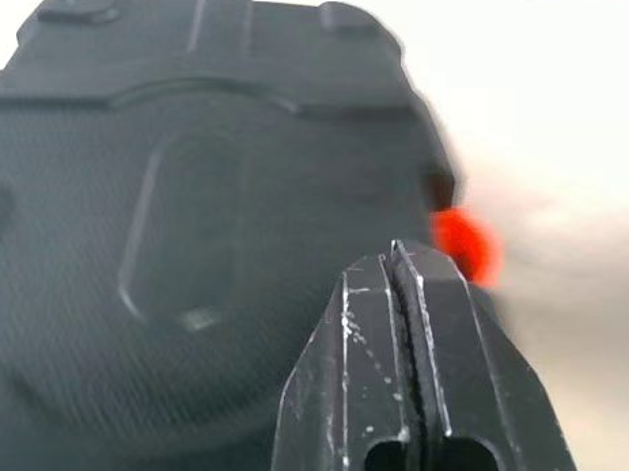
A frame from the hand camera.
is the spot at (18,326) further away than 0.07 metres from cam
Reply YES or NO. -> YES
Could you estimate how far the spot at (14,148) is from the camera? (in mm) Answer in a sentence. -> In this image, the depth of the spot at (14,148) is roughly 124 millimetres.
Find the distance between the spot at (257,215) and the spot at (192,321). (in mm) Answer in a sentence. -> The actual distance between the spot at (257,215) and the spot at (192,321) is close to 28 millimetres.
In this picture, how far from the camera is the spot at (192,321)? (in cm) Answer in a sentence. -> From where the picture was taken, the spot at (192,321) is about 9.2 centimetres away.
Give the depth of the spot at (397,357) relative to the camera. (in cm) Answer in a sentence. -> Relative to the camera, the spot at (397,357) sits at a depth of 6.1 centimetres.
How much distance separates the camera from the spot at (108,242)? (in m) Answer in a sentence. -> The distance between the lens and the spot at (108,242) is 0.104 metres.
